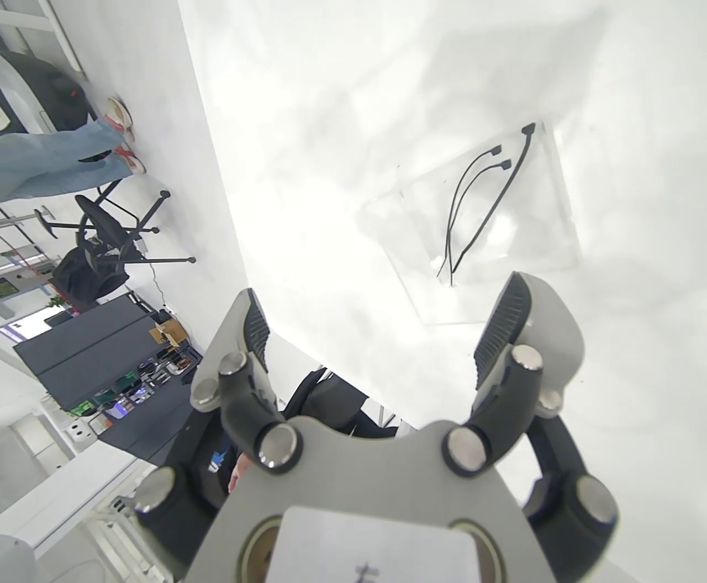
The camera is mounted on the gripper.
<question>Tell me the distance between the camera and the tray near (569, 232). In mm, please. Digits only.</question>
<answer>137</answer>
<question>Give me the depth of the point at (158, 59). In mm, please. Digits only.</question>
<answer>1201</answer>
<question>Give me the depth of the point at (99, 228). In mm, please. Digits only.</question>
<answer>1751</answer>
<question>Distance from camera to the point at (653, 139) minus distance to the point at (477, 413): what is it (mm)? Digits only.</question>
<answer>39</answer>
